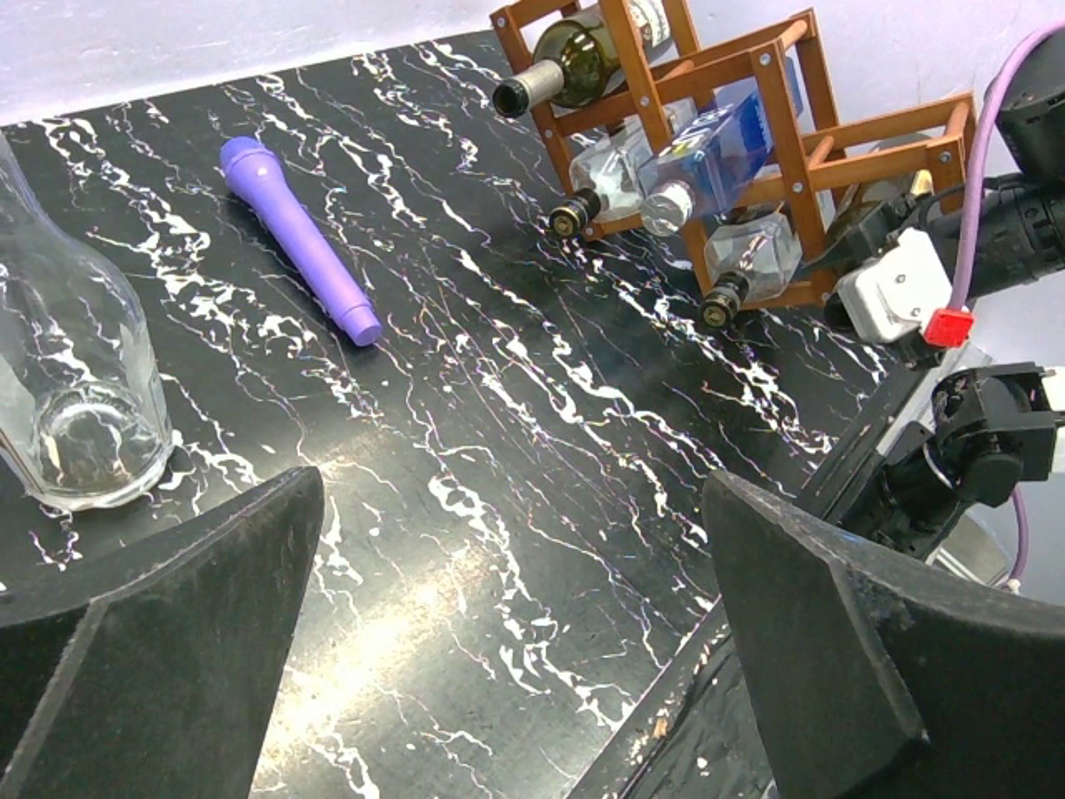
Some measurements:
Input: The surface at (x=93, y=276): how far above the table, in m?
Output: Its height is 0.153 m.
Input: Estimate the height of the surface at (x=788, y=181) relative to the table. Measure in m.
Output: It's 0.161 m up.
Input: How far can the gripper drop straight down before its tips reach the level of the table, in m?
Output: The drop is 0.283 m.
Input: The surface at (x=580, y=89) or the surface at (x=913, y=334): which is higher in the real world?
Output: It's the surface at (x=913, y=334).
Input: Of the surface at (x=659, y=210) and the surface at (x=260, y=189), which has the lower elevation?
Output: It's the surface at (x=260, y=189).
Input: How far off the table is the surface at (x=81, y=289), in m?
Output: It's 0.152 m up.
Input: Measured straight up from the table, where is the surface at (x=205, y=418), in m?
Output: It's 0.000 m up.
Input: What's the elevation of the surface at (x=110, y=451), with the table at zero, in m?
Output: It's 0.061 m up.
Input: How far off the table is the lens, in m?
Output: The camera is at 0.410 m.
